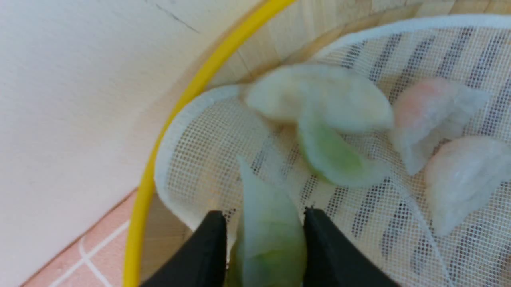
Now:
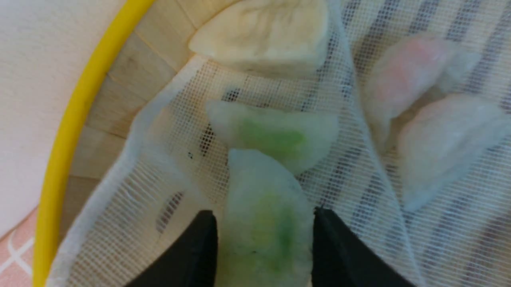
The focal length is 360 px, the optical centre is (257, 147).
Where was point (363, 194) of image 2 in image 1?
[391, 218]
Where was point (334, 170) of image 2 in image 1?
[366, 195]
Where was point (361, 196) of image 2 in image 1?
[389, 219]
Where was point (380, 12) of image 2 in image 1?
[408, 64]
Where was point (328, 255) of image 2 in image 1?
on the gripper
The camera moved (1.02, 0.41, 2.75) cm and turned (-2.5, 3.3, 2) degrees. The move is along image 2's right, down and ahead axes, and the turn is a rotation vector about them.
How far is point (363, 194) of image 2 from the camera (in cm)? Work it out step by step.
Match in image 1: (391, 218)
Lens distortion: small
With the camera's turn undone = (391, 218) rotated by (2.5, -3.3, -2) degrees = (369, 196)
Parallax in x = 369 − 363 = 6 px, too small to triangulate
Depth ≈ 12.7 cm
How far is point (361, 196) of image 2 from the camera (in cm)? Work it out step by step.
Match in image 1: (389, 219)
Lens distortion: small
With the camera's turn undone = (389, 219) rotated by (2.5, -3.3, -2) degrees = (367, 197)
Parallax in x = 367 − 361 = 6 px, too small to triangulate
Depth ≈ 12.7 cm
